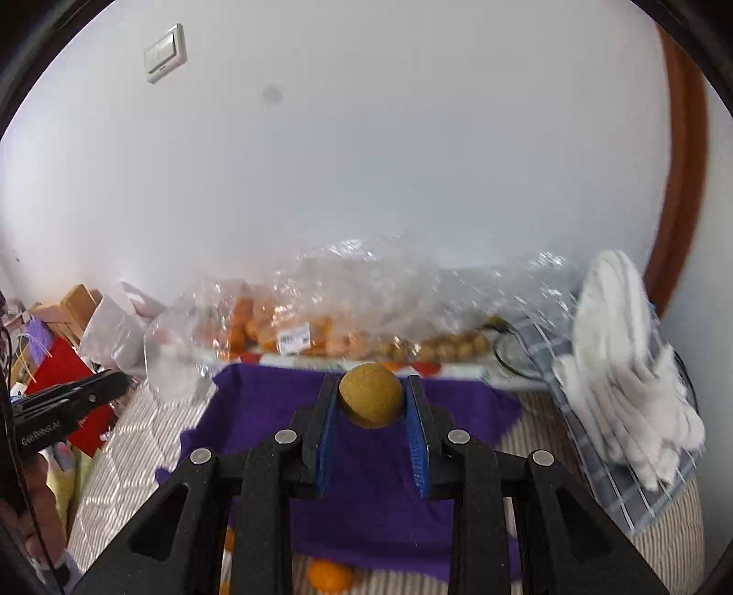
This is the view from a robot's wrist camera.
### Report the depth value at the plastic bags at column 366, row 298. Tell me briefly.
In camera coordinates, the plastic bags at column 366, row 298 has a depth of 38 centimetres.

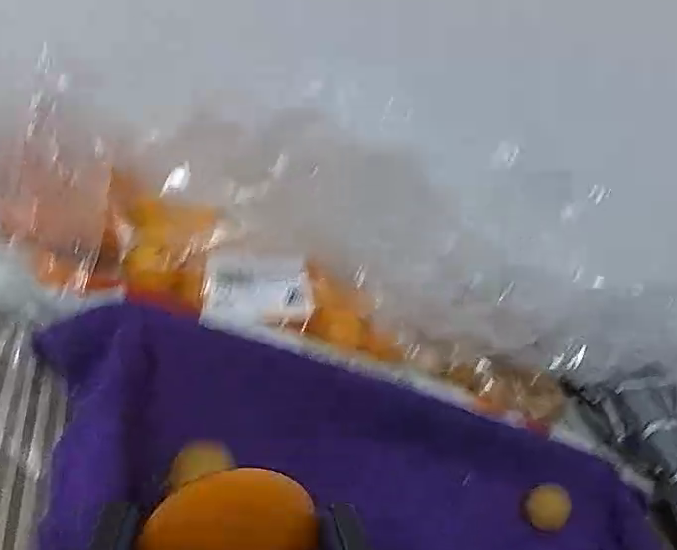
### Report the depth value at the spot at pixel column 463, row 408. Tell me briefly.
In camera coordinates, the spot at pixel column 463, row 408 has a depth of 32 centimetres.

